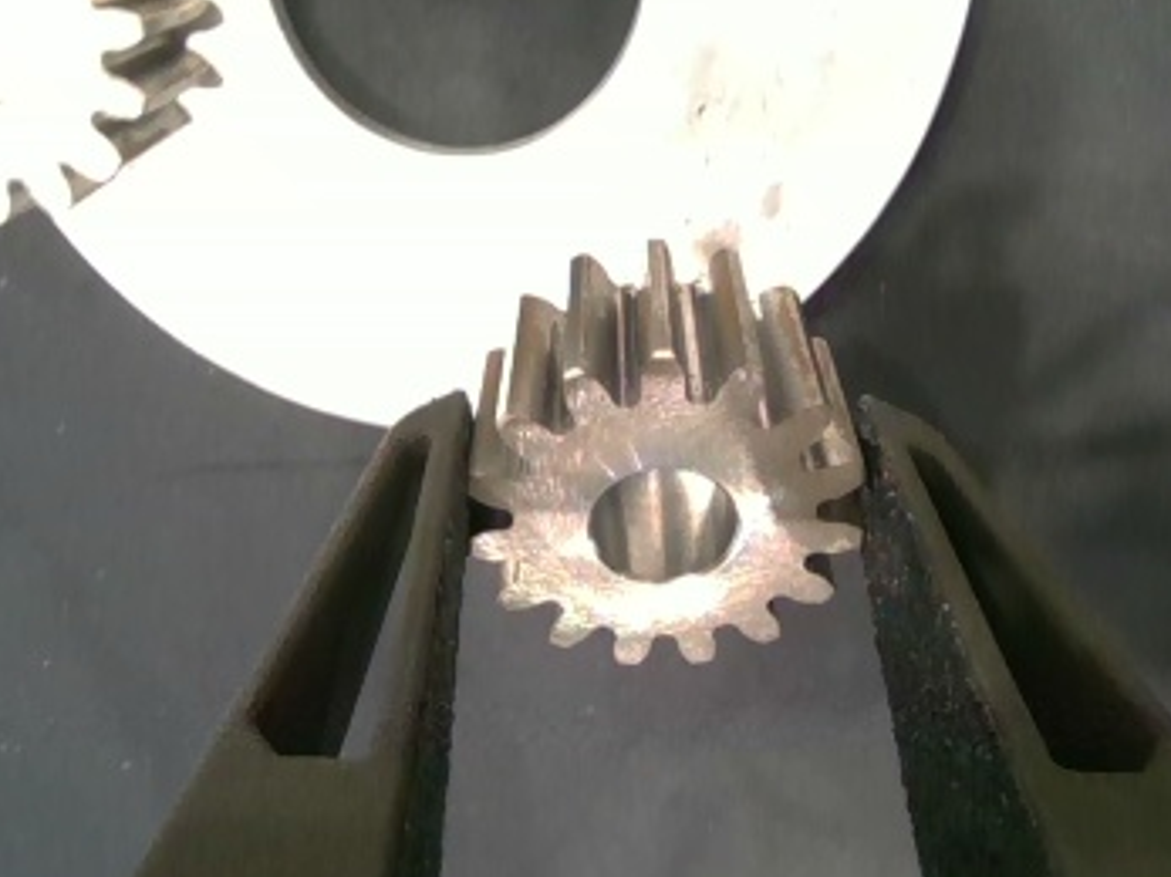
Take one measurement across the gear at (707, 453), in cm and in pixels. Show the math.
Physical span ≈ 3.8 cm
Endpoints: (474, 453), (858, 453)
Span in pixels = 858 - 474 = 384 px
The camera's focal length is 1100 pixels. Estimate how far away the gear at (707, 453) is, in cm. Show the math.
Depth = focal length × physical span / span in pixels = 1100 × 3.8 / 384 = 10.9 cm
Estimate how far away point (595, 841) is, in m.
0.230
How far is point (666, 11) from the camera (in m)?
0.148
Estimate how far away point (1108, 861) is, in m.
0.069
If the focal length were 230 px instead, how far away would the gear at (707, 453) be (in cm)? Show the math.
Depth = focal length × physical span / span in pixels = 230 × 3.8 / 384 = 2.3 cm
